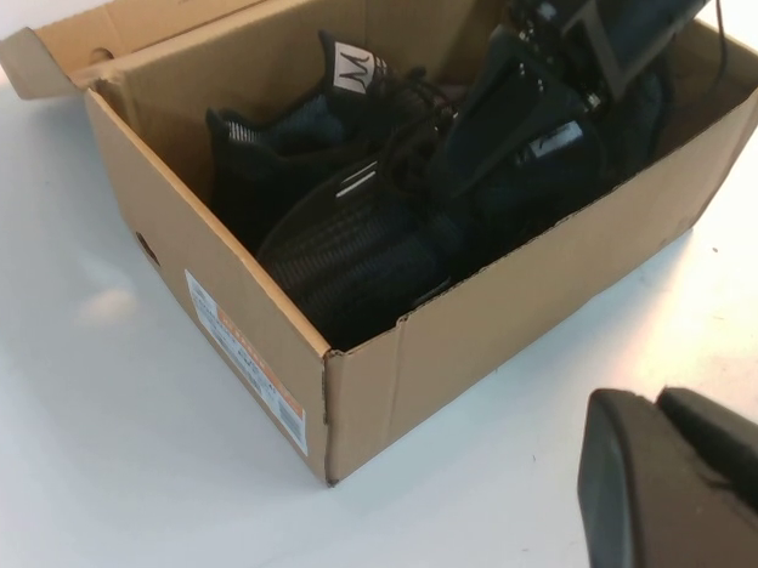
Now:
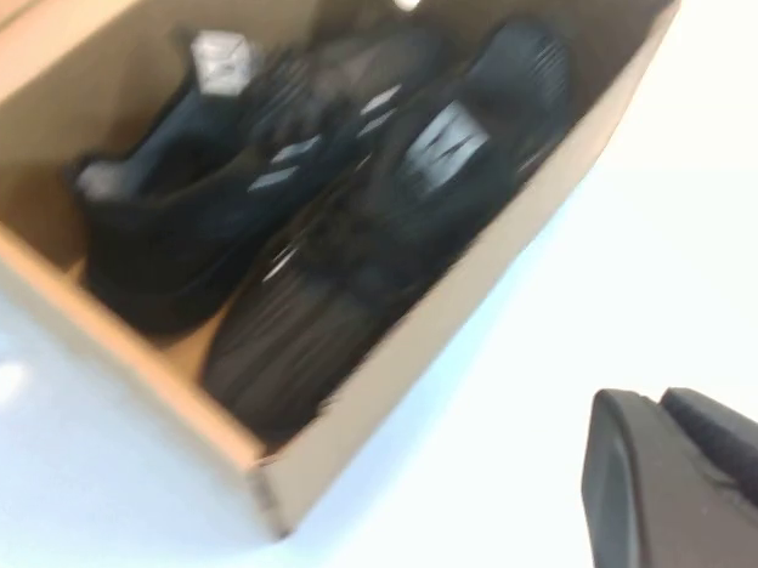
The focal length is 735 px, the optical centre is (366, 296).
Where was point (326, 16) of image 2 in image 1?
[451, 63]
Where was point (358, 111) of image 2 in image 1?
hidden
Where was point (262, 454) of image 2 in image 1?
[333, 349]
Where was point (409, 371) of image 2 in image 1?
[476, 354]
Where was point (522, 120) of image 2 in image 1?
[619, 150]
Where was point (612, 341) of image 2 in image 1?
[680, 380]
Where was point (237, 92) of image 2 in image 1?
[364, 90]
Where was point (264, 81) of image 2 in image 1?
[390, 85]
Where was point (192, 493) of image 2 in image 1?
[252, 433]
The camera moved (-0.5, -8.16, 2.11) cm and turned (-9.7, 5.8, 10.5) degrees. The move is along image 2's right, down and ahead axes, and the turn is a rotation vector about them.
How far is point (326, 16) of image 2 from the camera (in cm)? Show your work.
In image 1: (451, 63)
Lens distortion: small
Corrected for the turn = (451, 63) rotated by (9.7, -5.8, -10.5) degrees = (321, -87)
Shift in y = -87 - 16 = -103 px
Pixels from centre = -87 - 296 = -383 px
Depth = (focal length * move down - pixels from centre * move ahead) / shift = (735 * (-8.16) - (-383) * 2.11) / (-103) = (-5997.6 - (-808.13)) / (-103) = -5189.47 / (-103) = 50.4 cm
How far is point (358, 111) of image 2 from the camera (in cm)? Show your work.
In image 1: hidden, so can't triangulate
Estimated depth ~ 42.8 cm
